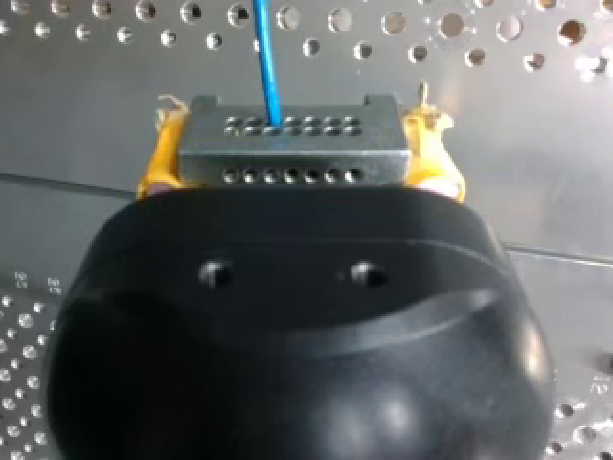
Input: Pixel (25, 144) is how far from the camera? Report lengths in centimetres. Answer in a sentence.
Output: From where the picture was taken, pixel (25, 144) is about 26.8cm away.
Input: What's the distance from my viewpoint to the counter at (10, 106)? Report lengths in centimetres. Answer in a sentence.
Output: Along the camera's viewing axis, the counter at (10, 106) is 26.3cm out.
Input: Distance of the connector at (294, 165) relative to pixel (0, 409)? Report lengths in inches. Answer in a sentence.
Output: distance from pixel (0, 409) to the connector at (294, 165) is roughly 12.1in
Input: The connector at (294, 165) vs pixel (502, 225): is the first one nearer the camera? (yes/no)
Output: Yes.
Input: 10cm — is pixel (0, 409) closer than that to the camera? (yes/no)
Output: No.
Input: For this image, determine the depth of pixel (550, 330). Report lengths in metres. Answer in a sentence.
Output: Along the camera's viewing axis, pixel (550, 330) is 0.242m out.
